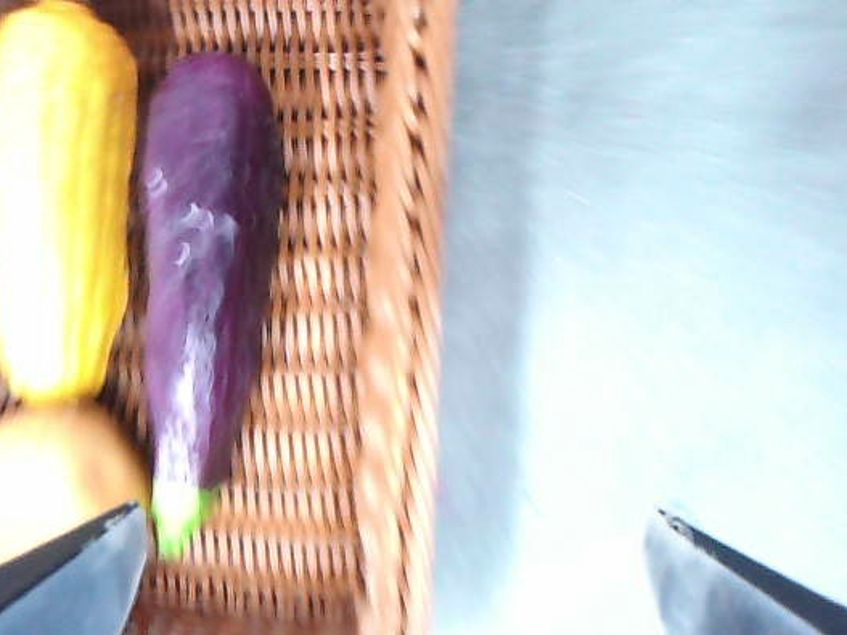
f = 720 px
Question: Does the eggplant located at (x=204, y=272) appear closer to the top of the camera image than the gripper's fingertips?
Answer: yes

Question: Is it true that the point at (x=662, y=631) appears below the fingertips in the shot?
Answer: yes

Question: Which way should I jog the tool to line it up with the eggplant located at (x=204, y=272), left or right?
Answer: left

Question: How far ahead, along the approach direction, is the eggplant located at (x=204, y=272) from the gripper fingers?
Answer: about 3.9 in

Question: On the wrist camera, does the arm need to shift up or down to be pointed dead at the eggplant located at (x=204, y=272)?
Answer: up

